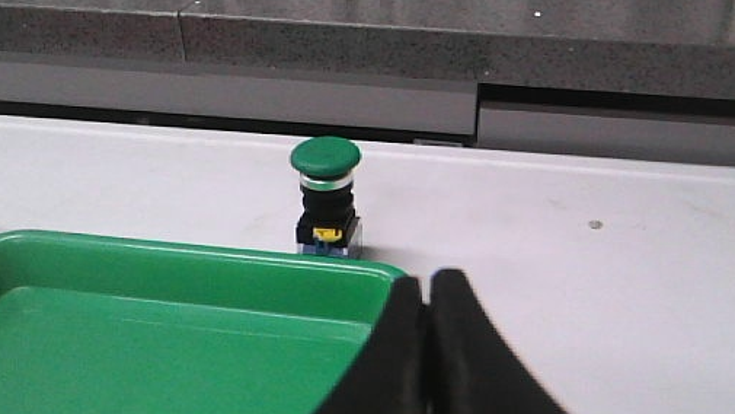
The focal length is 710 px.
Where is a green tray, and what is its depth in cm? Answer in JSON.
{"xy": [133, 368], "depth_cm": 35.1}
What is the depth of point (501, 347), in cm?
8.8
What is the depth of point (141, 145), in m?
0.562
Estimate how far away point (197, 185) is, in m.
0.509
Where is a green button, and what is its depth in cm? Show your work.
Position in the image: (325, 156)
Edge pixels: (290, 157), (360, 157)
Size in the image = 360 - 290 = 70 px
Actual size ≈ 3.7 cm
Distance from the camera = focal length × actual size / size in the image = 710 × 3.7 / 70 = 37.5 cm
